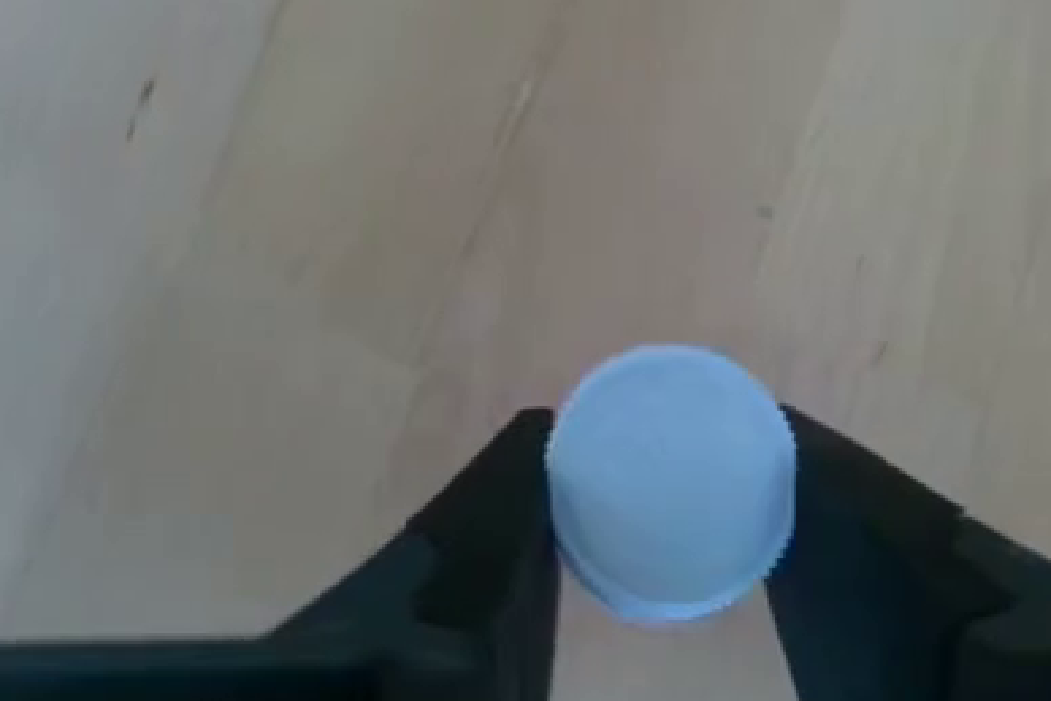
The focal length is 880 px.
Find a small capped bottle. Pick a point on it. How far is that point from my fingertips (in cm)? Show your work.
Where the fingertips would meet: at (663, 447), depth ≈ 10.9 cm
Small capped bottle: at (667, 485), depth ≈ 9.2 cm
Forward = object depth − fingertip depth = 9.2 − 10.9 = -1.7 cm
Right of the fingertips ≈ -0.1 cm
Down from the fingertips ≈ 0.1 cm
Total distance = √(forward² + right² + down²) = √((-1.7)² + (-0.1)² + 0.1²) = 1.7 cm
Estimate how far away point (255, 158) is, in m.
0.148
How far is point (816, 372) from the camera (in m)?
0.151
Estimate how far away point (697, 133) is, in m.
0.155
